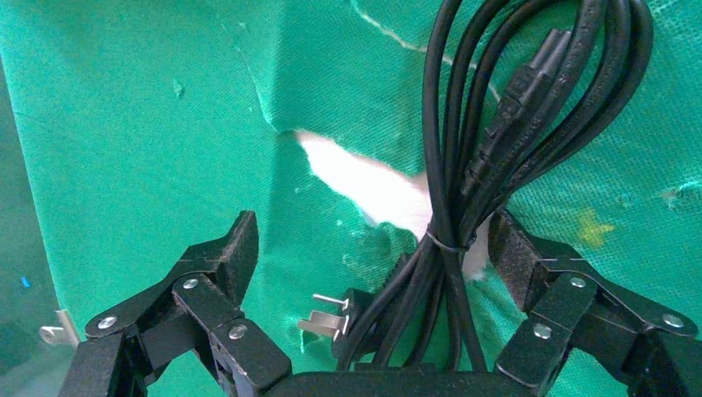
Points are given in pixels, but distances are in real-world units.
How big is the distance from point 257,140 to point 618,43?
173 millimetres

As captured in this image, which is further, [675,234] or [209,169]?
[209,169]

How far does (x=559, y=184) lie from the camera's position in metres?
0.172

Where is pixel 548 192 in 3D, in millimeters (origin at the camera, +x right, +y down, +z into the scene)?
(96, -5, 175)

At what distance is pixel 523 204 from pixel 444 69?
0.255 ft

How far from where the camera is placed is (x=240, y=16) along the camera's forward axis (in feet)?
0.613

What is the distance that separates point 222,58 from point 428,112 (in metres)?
0.122

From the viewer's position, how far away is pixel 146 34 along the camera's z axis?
211mm

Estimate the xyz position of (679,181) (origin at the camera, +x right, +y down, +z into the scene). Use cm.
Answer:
(14.0, -0.9, 15.2)

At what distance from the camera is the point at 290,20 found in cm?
17.7

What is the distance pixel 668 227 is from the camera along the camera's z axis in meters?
0.160

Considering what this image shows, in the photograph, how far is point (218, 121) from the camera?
0.215 meters

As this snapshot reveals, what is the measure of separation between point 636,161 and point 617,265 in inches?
2.02

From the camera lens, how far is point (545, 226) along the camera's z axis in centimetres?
18.1

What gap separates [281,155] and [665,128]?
0.182 metres

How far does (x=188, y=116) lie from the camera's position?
0.221m

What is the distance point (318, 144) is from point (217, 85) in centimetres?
6.8

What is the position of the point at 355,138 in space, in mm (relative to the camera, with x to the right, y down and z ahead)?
(2, -35, 194)

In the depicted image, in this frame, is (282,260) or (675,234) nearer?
(675,234)

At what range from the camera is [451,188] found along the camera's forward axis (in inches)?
6.36

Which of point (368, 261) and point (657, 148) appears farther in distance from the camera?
point (368, 261)
